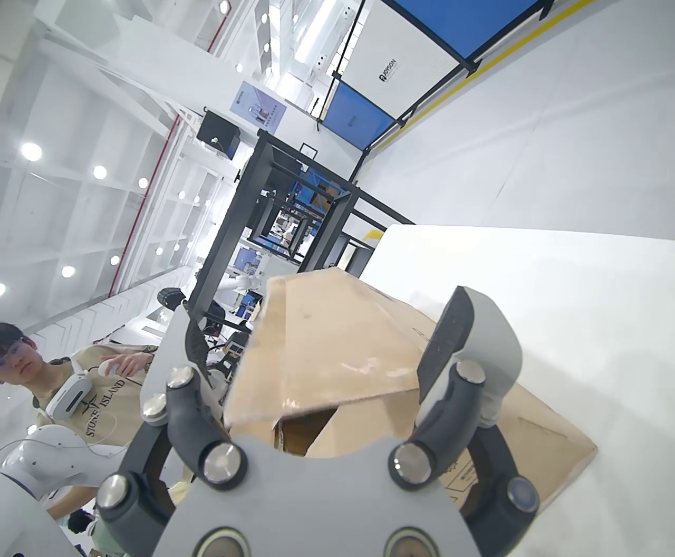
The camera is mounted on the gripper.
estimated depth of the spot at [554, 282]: 25.5 centimetres
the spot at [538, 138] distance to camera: 117.5 centimetres
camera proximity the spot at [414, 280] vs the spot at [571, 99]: The spot at [414, 280]
